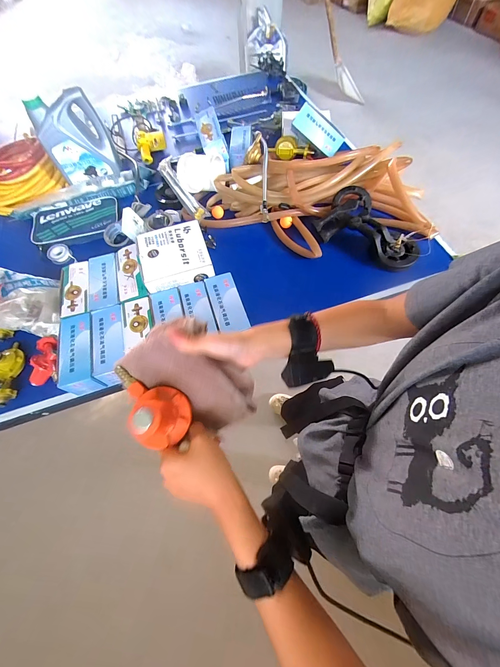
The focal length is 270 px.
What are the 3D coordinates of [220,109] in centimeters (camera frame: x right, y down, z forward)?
(-13.6, -102.3, 121.1)

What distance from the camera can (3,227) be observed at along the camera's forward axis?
0.983 metres

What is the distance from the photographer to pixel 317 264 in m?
0.797

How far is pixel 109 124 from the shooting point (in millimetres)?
1201

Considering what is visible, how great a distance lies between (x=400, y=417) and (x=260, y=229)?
0.731m

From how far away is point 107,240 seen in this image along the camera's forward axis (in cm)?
83.3

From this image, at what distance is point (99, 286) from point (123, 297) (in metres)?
0.085

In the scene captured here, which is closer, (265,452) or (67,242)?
(67,242)

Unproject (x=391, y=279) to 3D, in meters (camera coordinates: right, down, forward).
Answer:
(0.407, -0.154, 0.763)

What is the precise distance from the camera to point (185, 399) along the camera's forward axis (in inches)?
12.92

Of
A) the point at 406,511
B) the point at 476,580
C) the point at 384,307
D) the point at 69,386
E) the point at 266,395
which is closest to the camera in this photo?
the point at 476,580

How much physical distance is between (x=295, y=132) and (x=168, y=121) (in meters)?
0.671

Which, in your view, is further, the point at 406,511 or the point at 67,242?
the point at 67,242

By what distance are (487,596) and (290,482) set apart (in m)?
0.403

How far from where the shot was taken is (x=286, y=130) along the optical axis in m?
0.955

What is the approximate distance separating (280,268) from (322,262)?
12.5 cm

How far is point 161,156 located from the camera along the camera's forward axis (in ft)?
3.637

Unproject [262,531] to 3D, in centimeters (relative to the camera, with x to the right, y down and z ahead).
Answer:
(1.2, 19.8, 26.6)

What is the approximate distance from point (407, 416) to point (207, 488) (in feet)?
0.688

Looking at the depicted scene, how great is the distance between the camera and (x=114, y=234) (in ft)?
2.820

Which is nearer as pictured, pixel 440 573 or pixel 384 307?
pixel 440 573

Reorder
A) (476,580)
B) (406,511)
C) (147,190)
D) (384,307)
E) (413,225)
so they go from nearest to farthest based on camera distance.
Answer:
1. (476,580)
2. (406,511)
3. (384,307)
4. (413,225)
5. (147,190)

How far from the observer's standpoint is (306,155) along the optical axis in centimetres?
100.1
